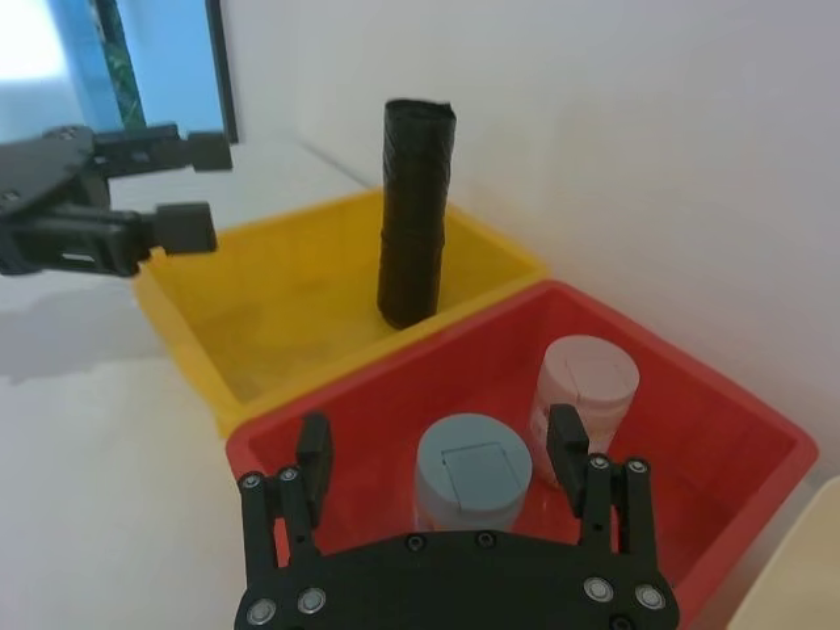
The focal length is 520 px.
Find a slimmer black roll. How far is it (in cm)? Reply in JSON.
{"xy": [418, 125], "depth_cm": 29.6}
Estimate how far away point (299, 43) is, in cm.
61.4
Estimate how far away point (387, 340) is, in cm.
29.1
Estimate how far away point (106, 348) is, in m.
0.364
